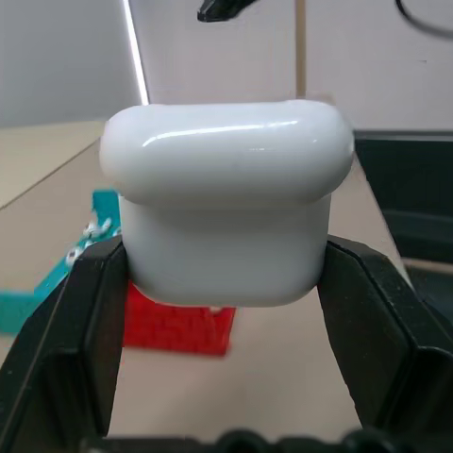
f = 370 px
> please estimate depth for the glossy white rounded-rectangle plastic case at [227, 202]
Looks like 7.4cm.
> Jaw opening for the glossy white rounded-rectangle plastic case at [227, 202]?
Best guess: 4.7cm.
